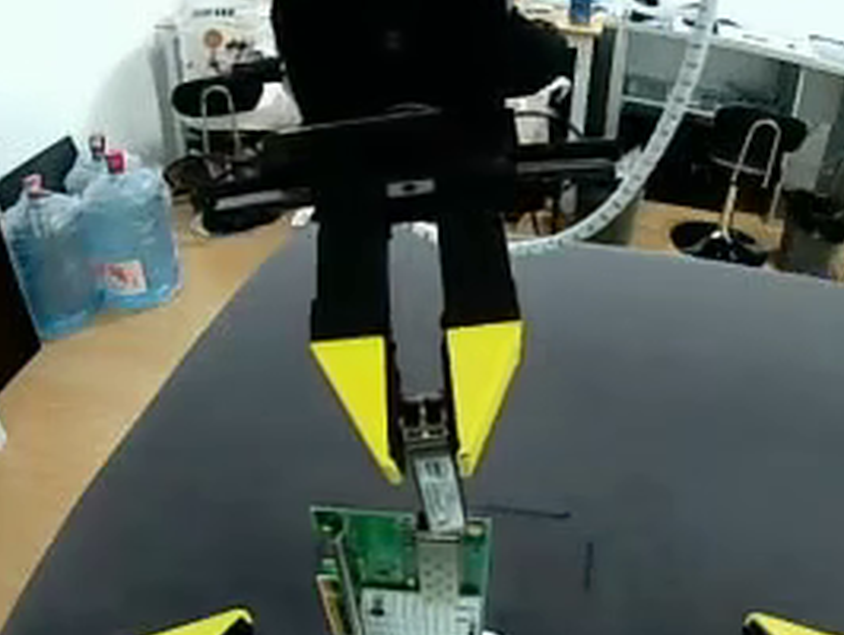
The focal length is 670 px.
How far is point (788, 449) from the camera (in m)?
0.477
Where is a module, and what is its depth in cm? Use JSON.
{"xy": [404, 588], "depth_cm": 25.3}
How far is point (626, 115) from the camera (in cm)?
244.5
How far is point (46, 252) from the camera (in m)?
1.596
